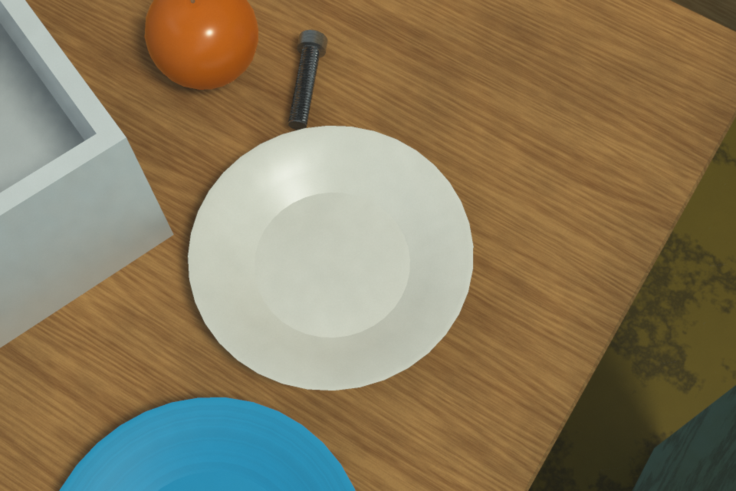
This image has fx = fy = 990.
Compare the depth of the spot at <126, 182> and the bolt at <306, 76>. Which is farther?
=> bolt at <306, 76>
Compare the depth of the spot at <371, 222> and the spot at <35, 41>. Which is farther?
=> spot at <371, 222>
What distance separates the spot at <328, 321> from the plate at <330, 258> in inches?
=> 1.5
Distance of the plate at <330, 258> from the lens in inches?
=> 23.0
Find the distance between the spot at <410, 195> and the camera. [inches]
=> 23.2
